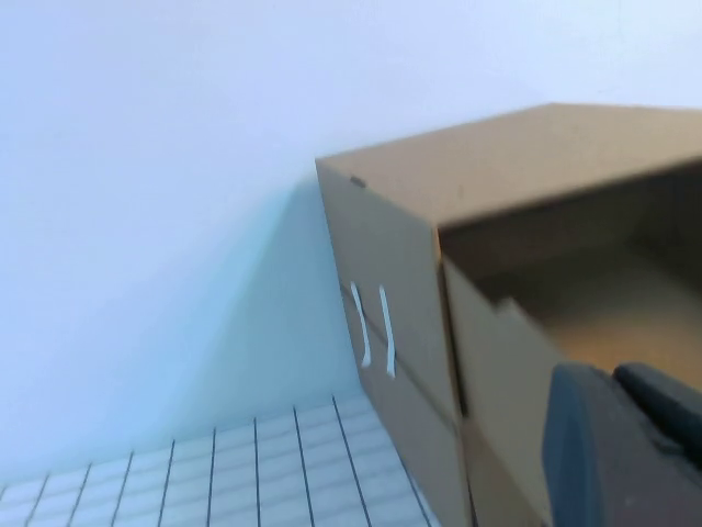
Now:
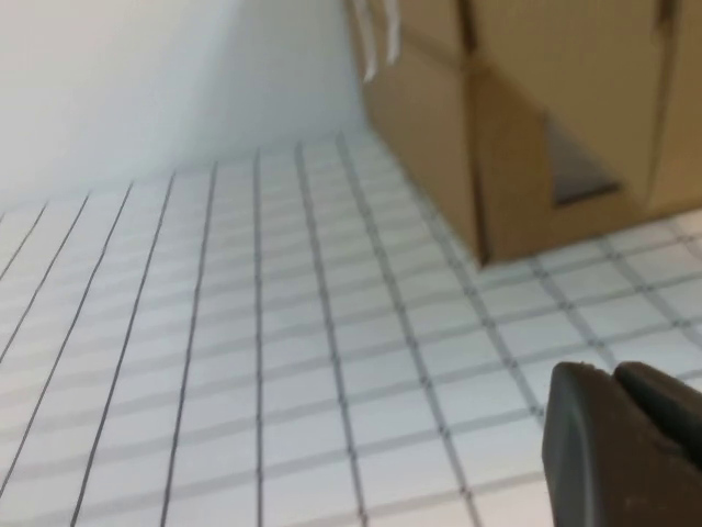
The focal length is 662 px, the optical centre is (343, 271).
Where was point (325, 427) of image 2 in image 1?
out of view
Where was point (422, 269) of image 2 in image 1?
out of view
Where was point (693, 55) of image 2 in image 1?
out of view
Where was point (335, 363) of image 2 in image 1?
out of view
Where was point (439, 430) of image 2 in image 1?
out of view
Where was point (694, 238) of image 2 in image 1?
out of view
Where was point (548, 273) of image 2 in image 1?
out of view
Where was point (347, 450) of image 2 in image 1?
out of view
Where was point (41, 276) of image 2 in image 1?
out of view
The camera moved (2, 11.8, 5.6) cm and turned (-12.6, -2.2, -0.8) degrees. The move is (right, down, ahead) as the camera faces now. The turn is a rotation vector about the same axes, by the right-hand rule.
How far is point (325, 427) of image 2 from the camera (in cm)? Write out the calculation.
Same point in image 1: out of view, so can't triangulate
Depth ~ 33.8 cm
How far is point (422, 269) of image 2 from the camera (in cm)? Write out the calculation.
Same point in image 1: out of view, so can't triangulate
Depth ~ 44.7 cm
